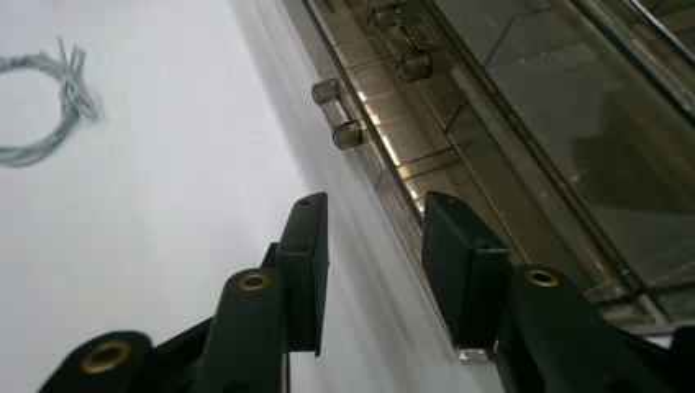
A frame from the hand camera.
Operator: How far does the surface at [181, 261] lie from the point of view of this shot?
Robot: 0.148 meters
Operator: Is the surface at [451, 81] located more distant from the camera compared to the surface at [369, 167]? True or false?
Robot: false
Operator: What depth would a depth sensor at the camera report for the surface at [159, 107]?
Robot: 0.177 meters
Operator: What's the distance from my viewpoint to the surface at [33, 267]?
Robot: 0.141 meters
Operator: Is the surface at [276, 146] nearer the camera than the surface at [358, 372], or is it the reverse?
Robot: the surface at [358, 372]
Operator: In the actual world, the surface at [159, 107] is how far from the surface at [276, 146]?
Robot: 0.062 meters
